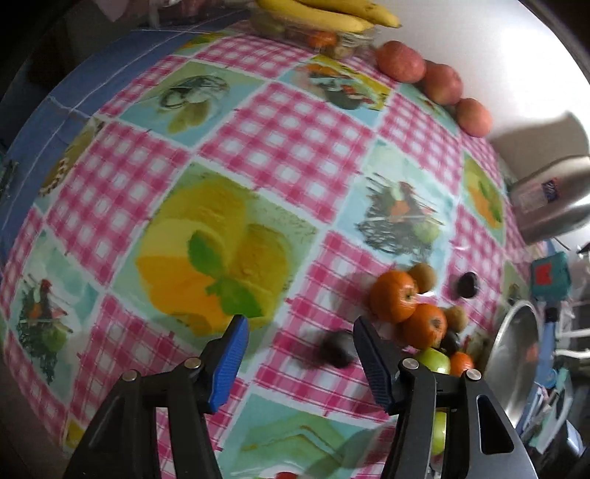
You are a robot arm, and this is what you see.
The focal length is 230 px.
Say how far the surface at x=327, y=395 is from the surface at x=275, y=387. Use mm. -> Approximately 39 millimeters
Say how far the surface at x=165, y=308 is from the surface at x=119, y=163. Use mm. -> Approximately 134 millimeters
Say how far the surface at x=252, y=226 is from the surface at x=363, y=147. Use mm. -> Approximately 131 millimeters
Does the surface at x=373, y=283 lie beyond 67 millimeters of the camera? -> Yes
what depth is the surface at x=327, y=395 at
Use mm. -> Approximately 142 millimeters
What is the distance between the camera and the surface at x=363, y=147, in mm? -> Approximately 191 millimeters
How far does the surface at x=252, y=226 lie from the point of view of this shot, in mm? -> Approximately 154 millimeters
